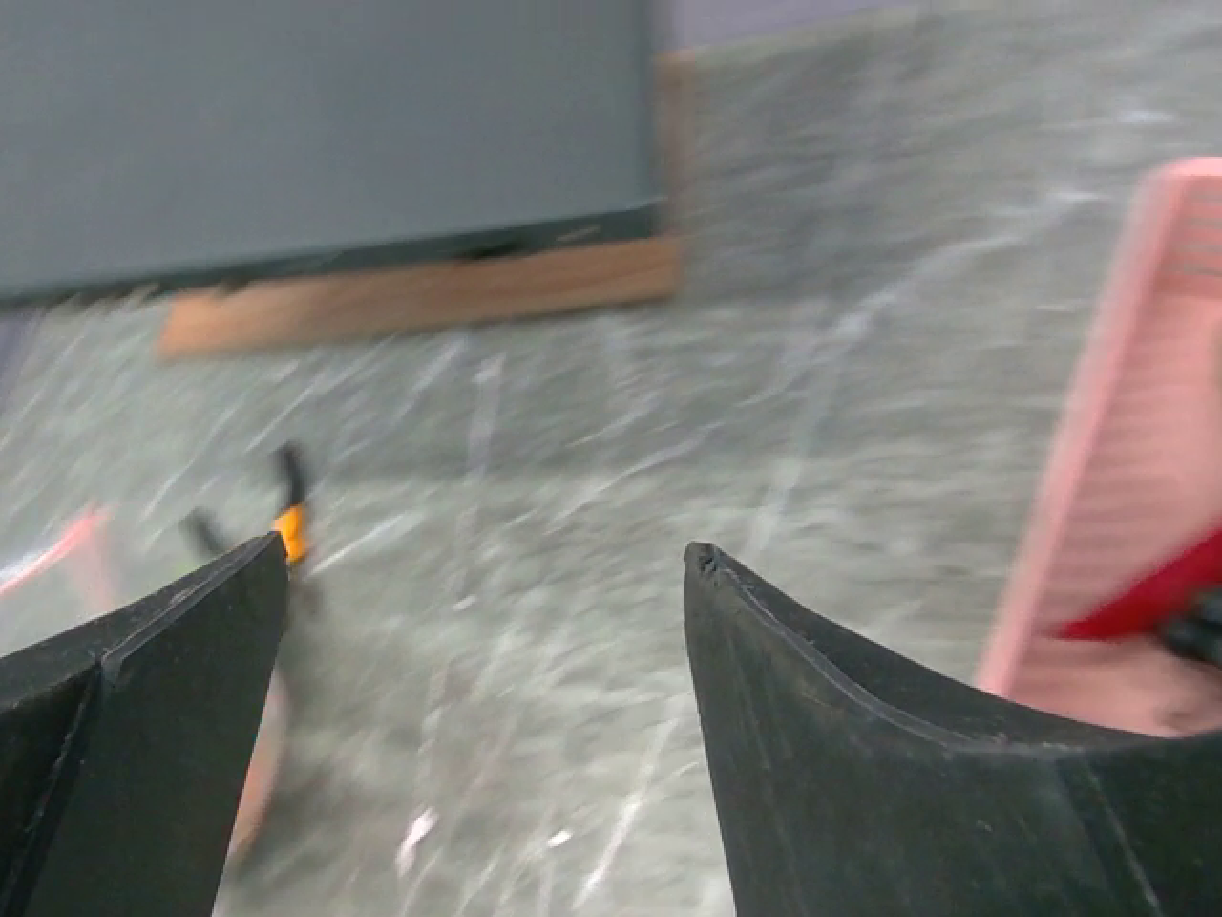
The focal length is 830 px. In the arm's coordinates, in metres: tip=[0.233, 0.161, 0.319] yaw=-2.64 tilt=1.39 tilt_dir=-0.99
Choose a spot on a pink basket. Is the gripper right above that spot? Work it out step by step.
Pink basket: pixel (1156, 472)
Spot straight below the gripper: (750, 778)
Error right in the image: about 0.207 m
Error up in the image: about 0.127 m
Image right, in the arm's axes = (cos(yaw), sin(yaw)) = (cos(-2.64), sin(-2.64)) = (-0.877, -0.481)
Image up, in the arm's axes = (-sin(yaw), cos(yaw)) = (0.481, -0.877)
Move = error right * image right + error up * image up = 0.207 * (-0.877, -0.481) + 0.127 * (0.481, -0.877) = (-0.120, -0.211) m
Goal = tip + move = (0.233, 0.161) + (-0.120, -0.211) = (0.113, -0.050) m
Length of the move = sqrt((-0.120)^2 + (-0.211)^2) = 0.243 m
Lined up (within 0.02 m)? 0.243 >= 0.02, so no
